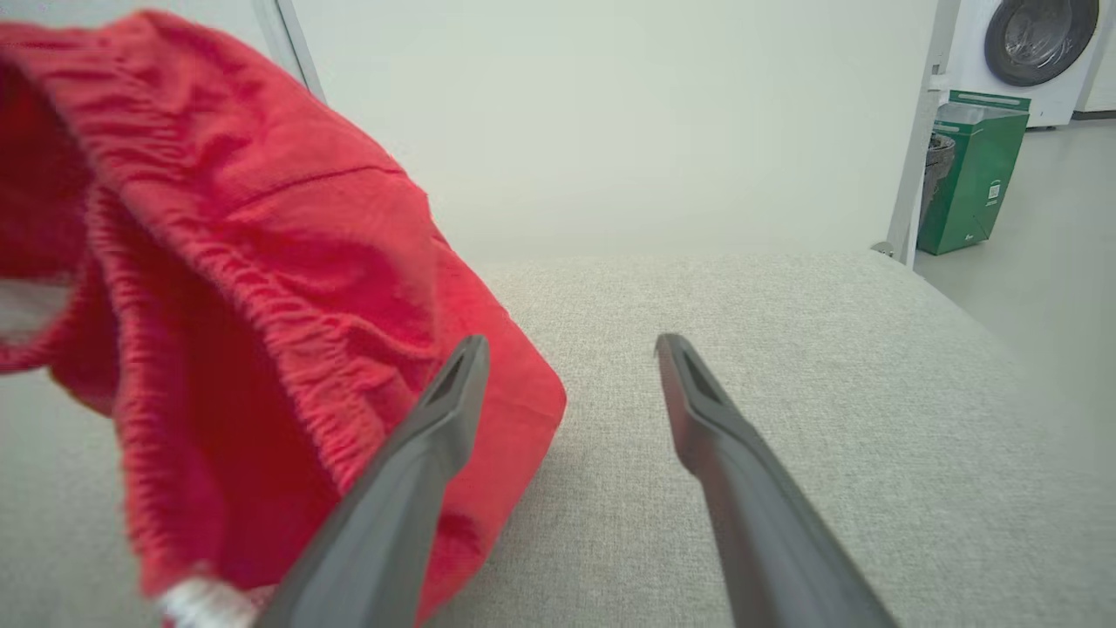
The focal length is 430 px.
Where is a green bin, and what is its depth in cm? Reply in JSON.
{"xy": [982, 119], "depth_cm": 96.9}
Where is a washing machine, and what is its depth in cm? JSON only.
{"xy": [1024, 40], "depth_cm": 192.6}
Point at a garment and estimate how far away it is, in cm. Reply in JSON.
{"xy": [276, 302], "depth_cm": 9.4}
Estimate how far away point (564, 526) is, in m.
0.20
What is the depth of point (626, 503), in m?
0.21
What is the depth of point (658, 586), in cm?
17.6
